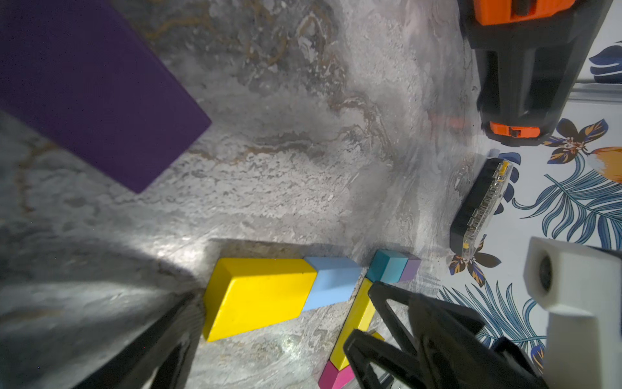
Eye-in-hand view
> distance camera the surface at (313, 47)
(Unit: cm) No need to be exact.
10 centimeters
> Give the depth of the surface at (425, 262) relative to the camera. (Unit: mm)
386 millimeters
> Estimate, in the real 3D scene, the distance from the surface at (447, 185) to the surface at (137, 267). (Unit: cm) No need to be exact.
37 centimeters
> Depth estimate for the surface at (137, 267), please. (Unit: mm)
80 millimeters
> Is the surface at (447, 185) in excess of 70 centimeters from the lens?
nope
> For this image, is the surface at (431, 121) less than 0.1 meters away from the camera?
nope
